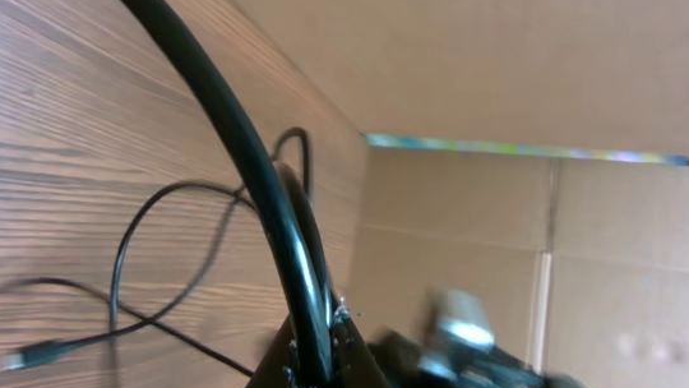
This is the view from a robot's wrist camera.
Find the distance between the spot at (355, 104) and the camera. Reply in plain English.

0.851 m.

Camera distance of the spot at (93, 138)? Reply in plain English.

That's 0.382 m.

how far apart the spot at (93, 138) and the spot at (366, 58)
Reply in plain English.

The distance is about 0.417 m.

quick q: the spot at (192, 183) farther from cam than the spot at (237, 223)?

No.

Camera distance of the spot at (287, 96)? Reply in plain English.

That's 0.706 m.

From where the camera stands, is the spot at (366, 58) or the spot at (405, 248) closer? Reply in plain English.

The spot at (366, 58) is in front.

